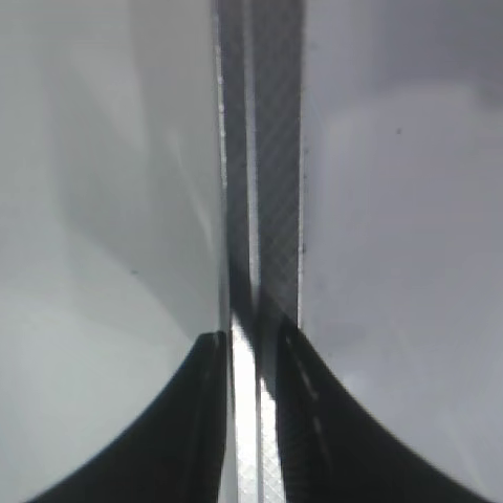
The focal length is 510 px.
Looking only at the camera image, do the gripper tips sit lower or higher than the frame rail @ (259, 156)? Lower.
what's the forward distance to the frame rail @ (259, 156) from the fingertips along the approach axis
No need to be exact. 0.01 m.
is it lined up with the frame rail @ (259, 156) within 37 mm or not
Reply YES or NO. NO.
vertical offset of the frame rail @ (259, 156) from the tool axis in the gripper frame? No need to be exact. 0.05 m up.
